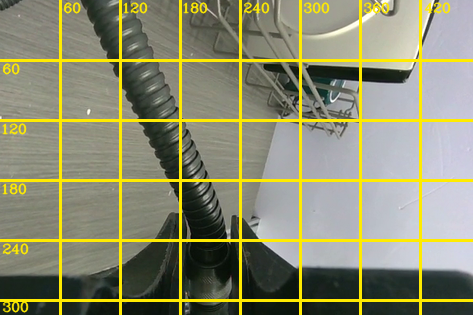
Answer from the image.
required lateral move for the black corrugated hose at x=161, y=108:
left
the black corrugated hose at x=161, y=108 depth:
10 cm
